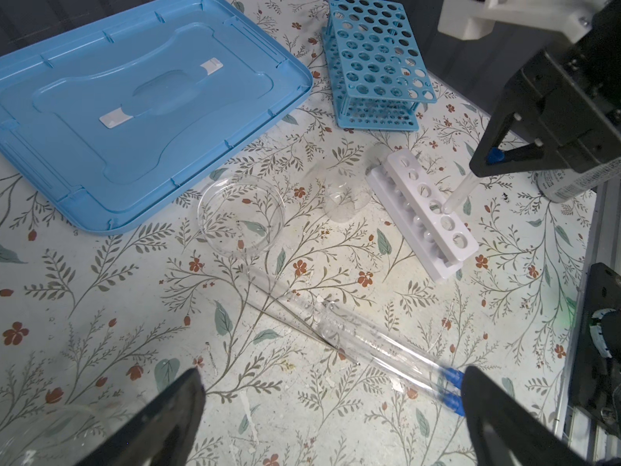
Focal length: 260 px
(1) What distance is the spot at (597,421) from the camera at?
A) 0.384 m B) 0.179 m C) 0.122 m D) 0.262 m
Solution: D
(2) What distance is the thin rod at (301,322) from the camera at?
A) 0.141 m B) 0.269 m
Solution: B
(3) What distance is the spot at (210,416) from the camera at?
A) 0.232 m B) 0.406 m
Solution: A
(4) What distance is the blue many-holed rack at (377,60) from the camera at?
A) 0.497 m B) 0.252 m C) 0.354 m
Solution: C
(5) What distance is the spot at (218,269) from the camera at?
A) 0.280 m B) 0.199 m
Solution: A
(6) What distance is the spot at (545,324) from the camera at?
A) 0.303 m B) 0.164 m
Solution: A
